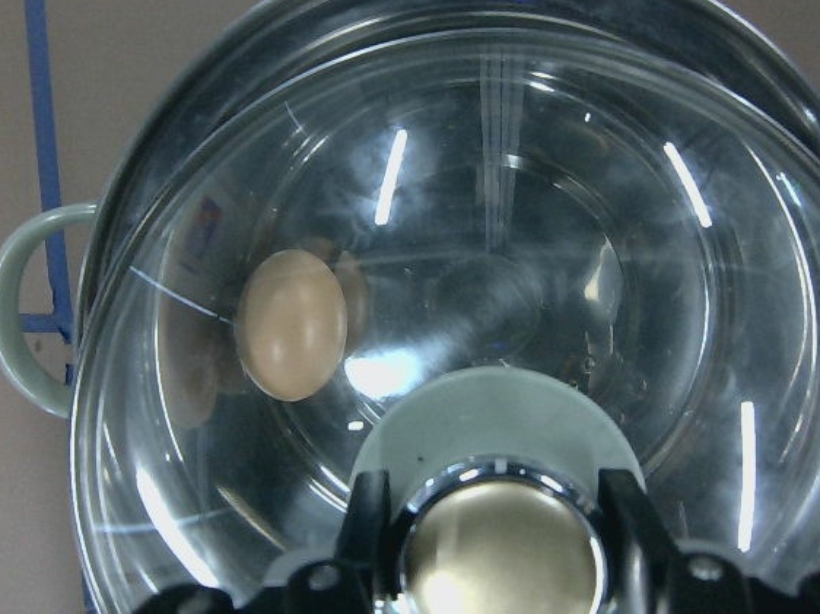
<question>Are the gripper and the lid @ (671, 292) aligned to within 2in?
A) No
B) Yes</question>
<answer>A)</answer>
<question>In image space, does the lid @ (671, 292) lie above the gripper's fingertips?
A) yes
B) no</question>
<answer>A)</answer>
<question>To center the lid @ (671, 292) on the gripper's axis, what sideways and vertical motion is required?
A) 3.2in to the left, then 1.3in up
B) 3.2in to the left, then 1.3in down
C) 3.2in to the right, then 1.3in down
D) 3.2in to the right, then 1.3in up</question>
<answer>D)</answer>
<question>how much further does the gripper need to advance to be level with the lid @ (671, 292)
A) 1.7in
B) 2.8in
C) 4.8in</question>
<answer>C)</answer>
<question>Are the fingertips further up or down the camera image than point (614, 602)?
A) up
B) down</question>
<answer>A)</answer>
